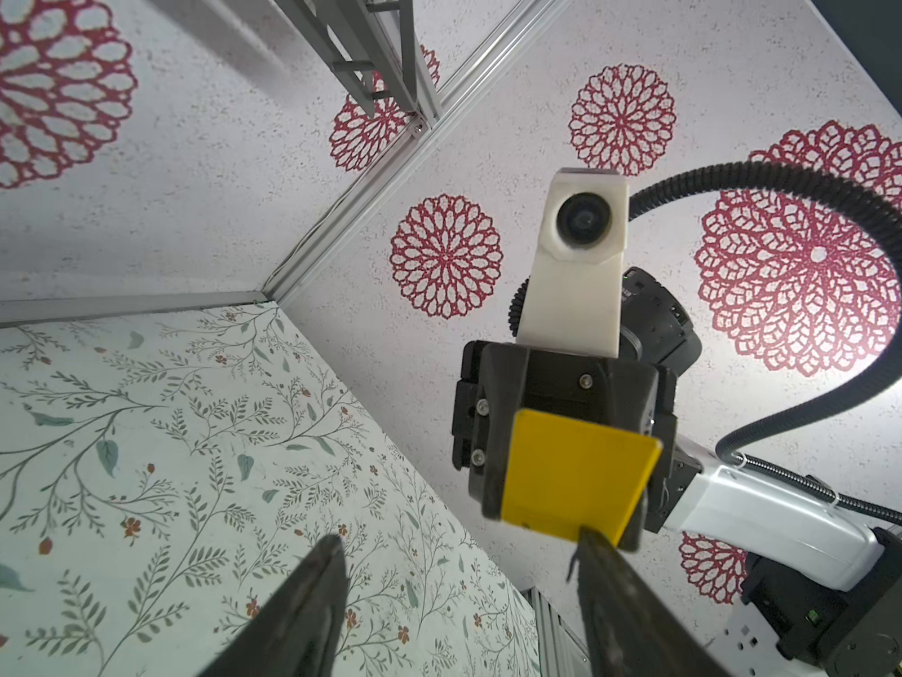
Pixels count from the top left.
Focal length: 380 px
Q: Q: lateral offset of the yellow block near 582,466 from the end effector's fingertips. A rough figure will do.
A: Best guess: 3 cm to the right.
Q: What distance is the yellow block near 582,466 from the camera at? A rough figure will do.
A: The yellow block near 582,466 sits about 8 cm away.
